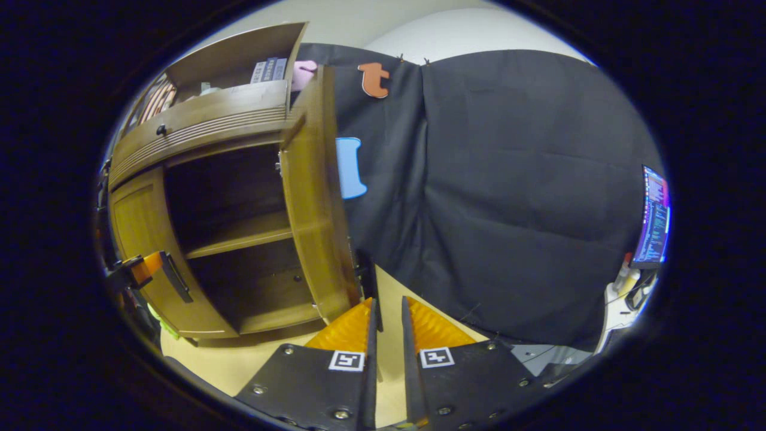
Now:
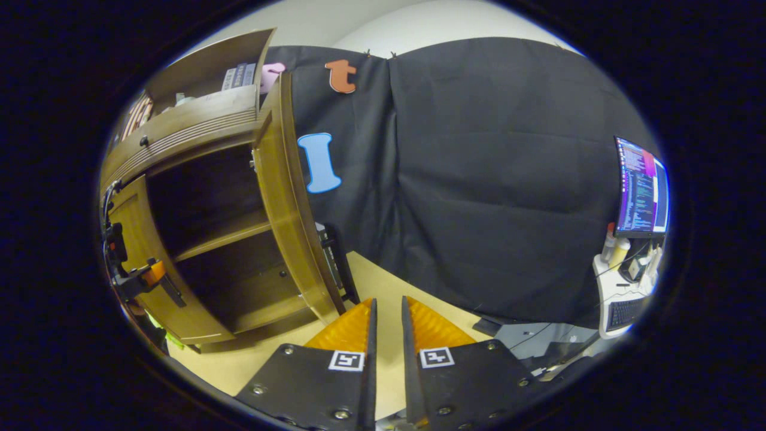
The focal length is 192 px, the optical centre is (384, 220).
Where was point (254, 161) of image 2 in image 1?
[280, 164]
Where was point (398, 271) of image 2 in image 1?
[413, 284]
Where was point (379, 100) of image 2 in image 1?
[411, 108]
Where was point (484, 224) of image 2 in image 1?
[506, 245]
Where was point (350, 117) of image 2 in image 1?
[381, 124]
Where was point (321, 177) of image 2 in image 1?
[348, 184]
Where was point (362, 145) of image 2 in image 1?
[391, 153]
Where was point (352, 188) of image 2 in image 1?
[377, 198]
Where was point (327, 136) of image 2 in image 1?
[356, 141]
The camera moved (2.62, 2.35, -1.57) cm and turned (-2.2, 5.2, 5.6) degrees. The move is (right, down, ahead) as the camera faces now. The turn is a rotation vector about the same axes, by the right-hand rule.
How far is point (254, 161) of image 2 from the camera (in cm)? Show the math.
Same point in image 1: (280, 164)
Lens distortion: too large to triangulate
Estimated depth ≈ 28.9 cm
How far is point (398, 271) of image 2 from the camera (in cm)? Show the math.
Same point in image 1: (413, 284)
Lens distortion: too large to triangulate
Estimated depth ≈ 114.7 cm
